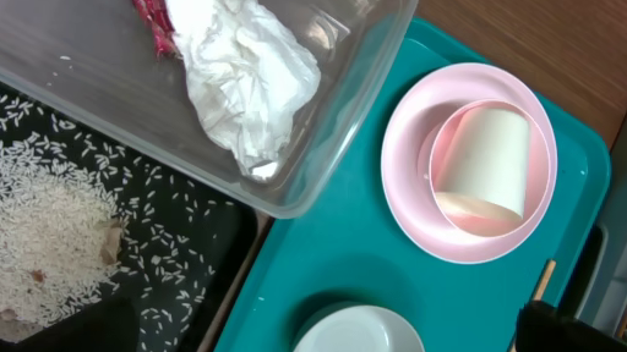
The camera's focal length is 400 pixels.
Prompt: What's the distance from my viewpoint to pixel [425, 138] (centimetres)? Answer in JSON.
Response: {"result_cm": 36.9}

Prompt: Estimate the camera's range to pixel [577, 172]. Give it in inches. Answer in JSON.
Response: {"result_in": 16.3}

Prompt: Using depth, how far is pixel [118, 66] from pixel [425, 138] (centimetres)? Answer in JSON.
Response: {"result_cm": 26.8}

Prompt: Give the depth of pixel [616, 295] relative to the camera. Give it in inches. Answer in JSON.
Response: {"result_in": 14.2}

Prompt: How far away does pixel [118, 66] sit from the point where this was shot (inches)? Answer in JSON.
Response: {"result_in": 12.4}

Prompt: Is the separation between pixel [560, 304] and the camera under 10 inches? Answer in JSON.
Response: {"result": false}

